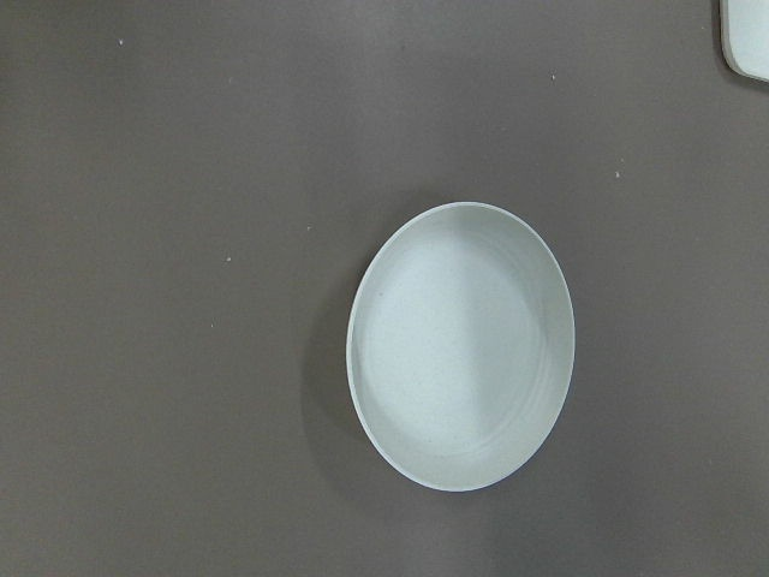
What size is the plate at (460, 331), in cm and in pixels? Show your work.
Real size ≈ 19.5 cm
Opposite edges: (460, 202), (460, 489)
Apparent size = 489 - 202 = 287 px
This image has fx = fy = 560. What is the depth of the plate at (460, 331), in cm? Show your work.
Distance = focal length * real size / apparent size = 560 * 19.5 / 287 = 38.0 cm
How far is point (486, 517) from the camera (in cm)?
41.4
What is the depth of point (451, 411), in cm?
38.6
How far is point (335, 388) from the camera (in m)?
0.350
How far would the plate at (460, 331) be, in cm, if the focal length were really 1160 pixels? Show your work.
Distance = focal length * real size / apparent size = 1160 * 19.5 / 287 = 78.8 cm
